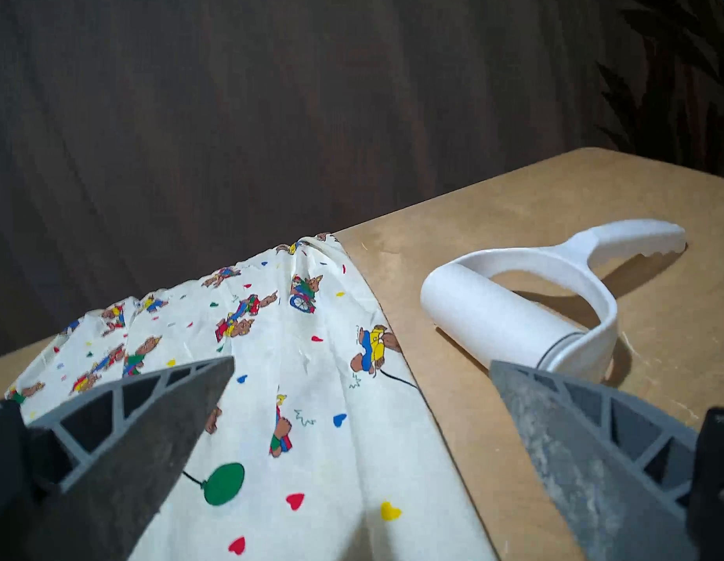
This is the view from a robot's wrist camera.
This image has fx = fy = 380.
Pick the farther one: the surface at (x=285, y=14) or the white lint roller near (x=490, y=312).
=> the surface at (x=285, y=14)
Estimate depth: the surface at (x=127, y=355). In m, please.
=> 0.335 m
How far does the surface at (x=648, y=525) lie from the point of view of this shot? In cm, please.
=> 5.1 cm
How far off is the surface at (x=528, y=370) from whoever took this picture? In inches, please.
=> 3.7 in
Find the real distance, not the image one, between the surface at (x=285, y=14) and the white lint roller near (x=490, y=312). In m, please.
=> 1.010 m
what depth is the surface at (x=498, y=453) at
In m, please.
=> 0.174 m
